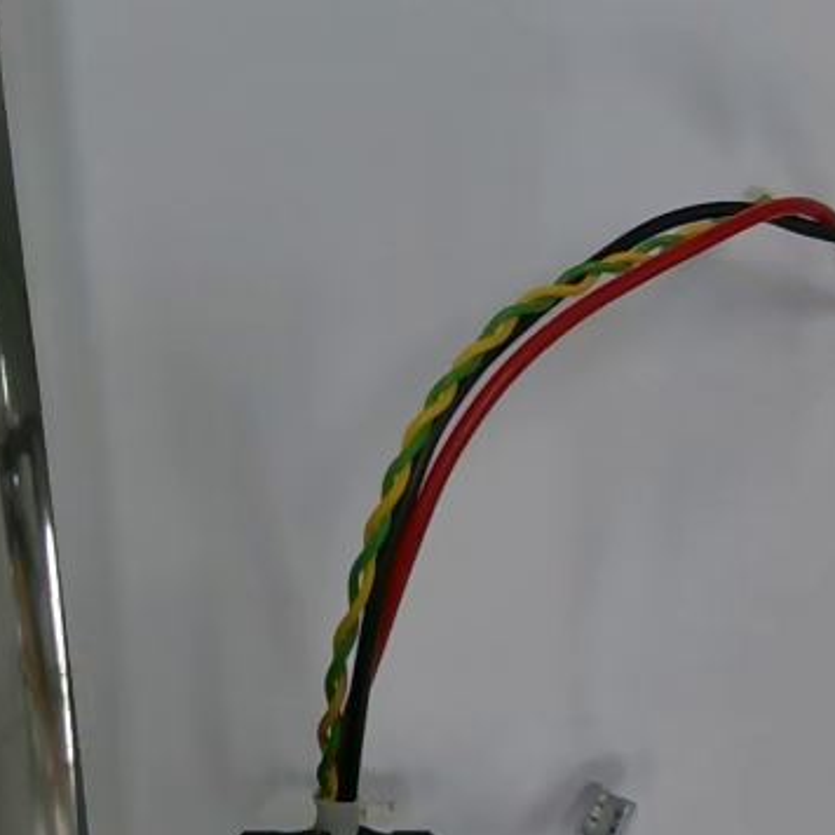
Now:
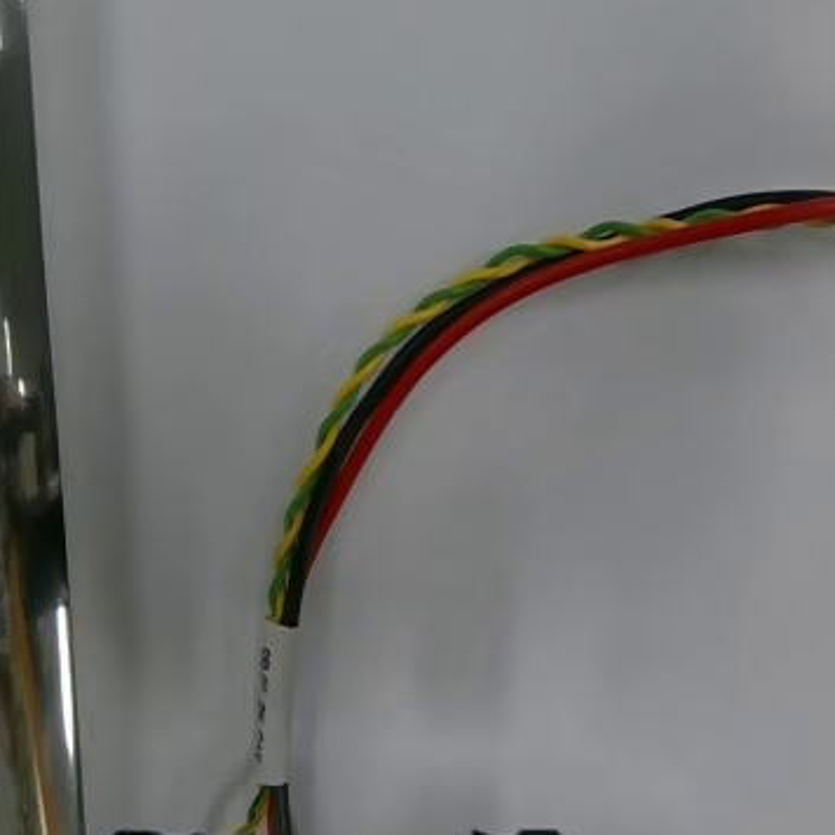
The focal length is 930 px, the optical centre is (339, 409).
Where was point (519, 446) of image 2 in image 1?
[405, 318]
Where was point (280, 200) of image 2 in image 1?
[201, 129]
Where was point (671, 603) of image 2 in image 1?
[539, 441]
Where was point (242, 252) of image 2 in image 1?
[173, 173]
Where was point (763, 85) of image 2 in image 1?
[566, 16]
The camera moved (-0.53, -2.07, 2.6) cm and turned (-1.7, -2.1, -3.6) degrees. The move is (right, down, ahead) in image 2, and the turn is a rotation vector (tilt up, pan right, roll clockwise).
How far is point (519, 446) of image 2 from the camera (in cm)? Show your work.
In image 1: (405, 318)
Lens distortion: small
With the camera's turn undone = (405, 318) rotated by (1.7, 2.1, 3.6) degrees = (446, 295)
Disparity in y = 295 - 446 = -151 px
Pixels from centre = 295 - 409 = -114 px
Depth = (focal length * move down - pixels from centre * move ahead) / disparity = (930 * (-2.07) - (-114) * 2.6) / (-151) = (-1925.1 - (-296.4)) / (-151) = -1628.7 / (-151) = 10.8 cm
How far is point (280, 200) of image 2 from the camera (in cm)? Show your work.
In image 1: (201, 129)
Lens distortion: small
With the camera's turn undone = (201, 129) rotated by (1.7, 2.1, 3.6) degrees = (253, 93)
Disparity in y = 93 - 200 = -107 px
Pixels from centre = 93 - 409 = -316 px
Depth = (focal length * move down - pixels from centre * move ahead) / disparity = (930 * (-2.07) - (-316) * 2.6) / (-107) = (-1925.1 - (-821.6)) / (-107) = -1103.5 / (-107) = 10.3 cm
